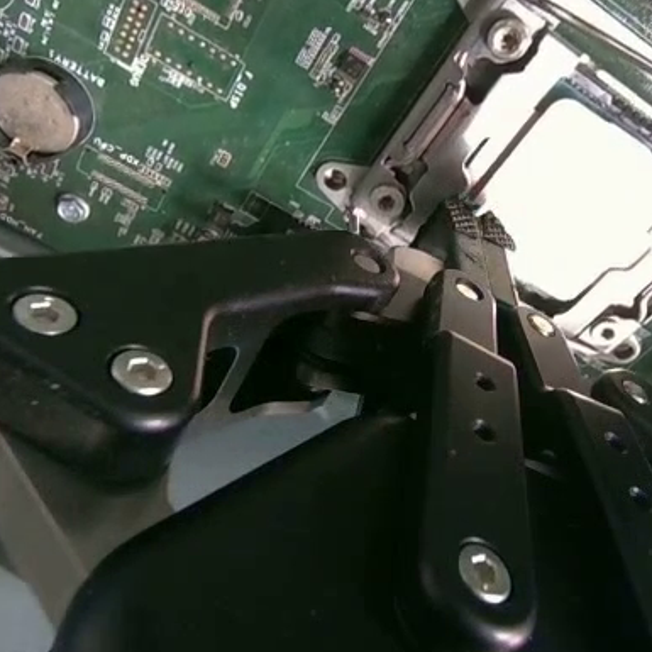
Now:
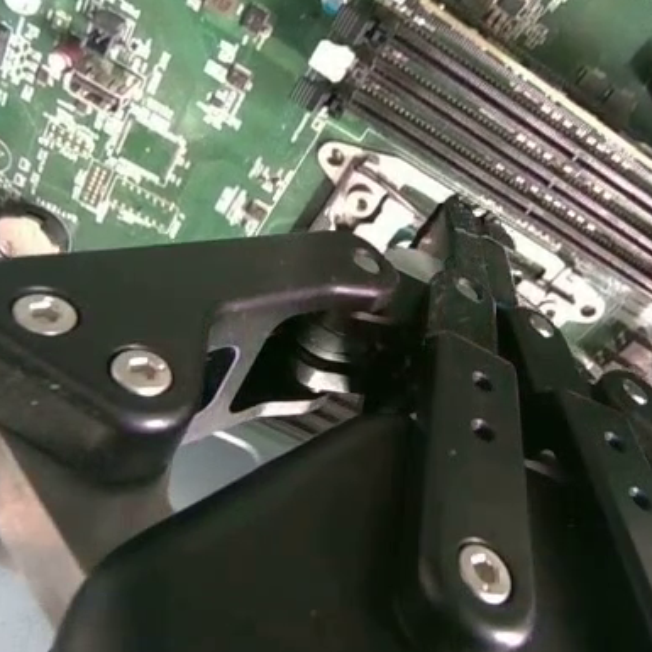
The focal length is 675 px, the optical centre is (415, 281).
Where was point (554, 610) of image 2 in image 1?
on the gripper
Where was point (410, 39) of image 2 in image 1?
out of view
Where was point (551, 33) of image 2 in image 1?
out of view
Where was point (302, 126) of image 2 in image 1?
out of view
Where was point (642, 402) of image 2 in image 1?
on the gripper
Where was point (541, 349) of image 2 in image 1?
on the gripper
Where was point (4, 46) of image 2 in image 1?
out of view
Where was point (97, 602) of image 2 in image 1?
on the gripper
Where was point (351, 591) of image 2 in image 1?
on the gripper
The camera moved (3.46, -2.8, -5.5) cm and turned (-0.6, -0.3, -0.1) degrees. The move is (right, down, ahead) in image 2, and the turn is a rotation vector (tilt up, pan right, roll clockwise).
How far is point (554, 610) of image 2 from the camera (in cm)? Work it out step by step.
Match in image 1: it moves with the camera, so can't triangulate
Depth ≈ 7.0 cm
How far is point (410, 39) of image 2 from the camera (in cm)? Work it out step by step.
Match in image 1: out of view, so can't triangulate
Depth ≈ 16.6 cm
